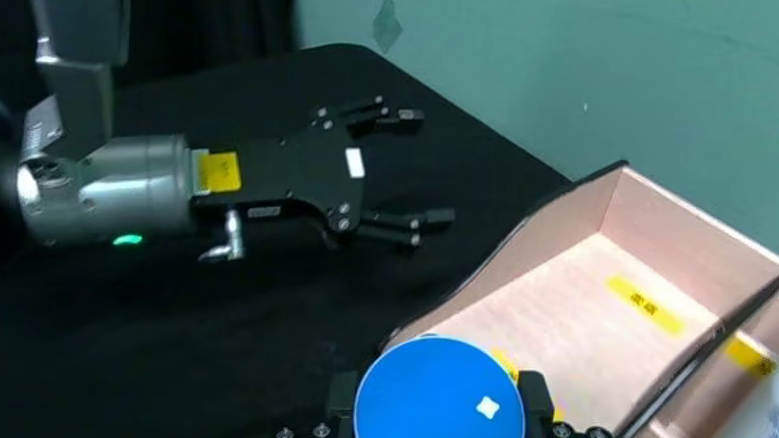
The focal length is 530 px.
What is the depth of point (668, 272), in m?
0.328
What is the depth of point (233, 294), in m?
0.408
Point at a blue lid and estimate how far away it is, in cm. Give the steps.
Location: (438, 409)
Edge pixels: (355, 417), (523, 417)
Span in pixels = 523 − 355 = 168 px
Real span ≈ 4.7 cm
Distance from the camera = focal length × real span ÷ span in pixels = 530 × 4.7 ÷ 168 = 14.8 cm
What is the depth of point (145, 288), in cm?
40.8
